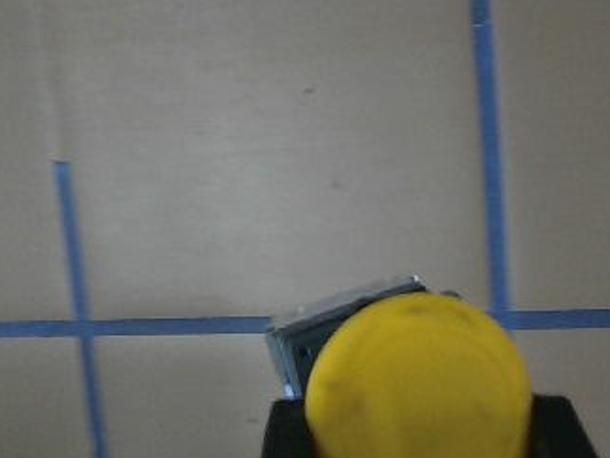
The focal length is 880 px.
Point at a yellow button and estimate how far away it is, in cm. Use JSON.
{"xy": [418, 385], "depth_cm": 14.6}
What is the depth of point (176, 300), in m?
0.507
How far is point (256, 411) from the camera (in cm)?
50.7
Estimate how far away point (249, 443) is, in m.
0.512
